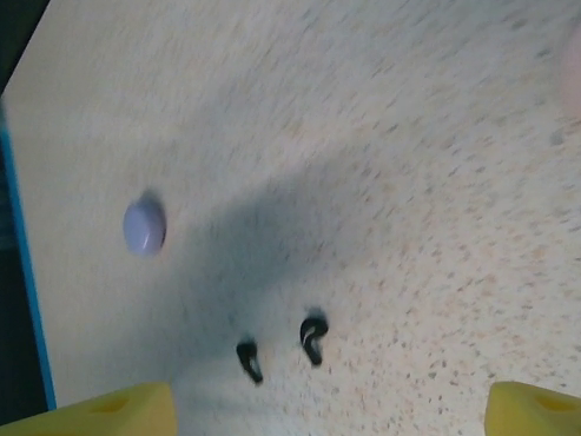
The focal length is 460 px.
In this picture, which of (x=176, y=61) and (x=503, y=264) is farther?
(x=176, y=61)

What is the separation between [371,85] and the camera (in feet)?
0.820

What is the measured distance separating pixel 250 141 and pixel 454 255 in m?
0.167

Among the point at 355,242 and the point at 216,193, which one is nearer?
the point at 355,242

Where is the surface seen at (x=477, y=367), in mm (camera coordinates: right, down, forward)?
(90, 72, 213)

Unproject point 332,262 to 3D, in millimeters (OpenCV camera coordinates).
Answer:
(26, 27, 277)

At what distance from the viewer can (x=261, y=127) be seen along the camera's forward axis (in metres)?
0.317

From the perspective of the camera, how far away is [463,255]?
0.709ft

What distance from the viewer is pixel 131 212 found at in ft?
1.370

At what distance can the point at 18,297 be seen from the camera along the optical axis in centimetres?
74.5

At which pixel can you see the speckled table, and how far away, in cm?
[415,182], 23.3 cm

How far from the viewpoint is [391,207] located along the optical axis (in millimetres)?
245

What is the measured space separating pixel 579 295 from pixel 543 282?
0.57 inches

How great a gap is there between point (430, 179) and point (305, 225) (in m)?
0.091

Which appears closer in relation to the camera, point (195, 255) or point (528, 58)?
point (528, 58)

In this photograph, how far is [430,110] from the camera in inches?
8.87

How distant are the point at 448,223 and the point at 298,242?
0.345 ft

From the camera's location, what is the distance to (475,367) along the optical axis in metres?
0.214
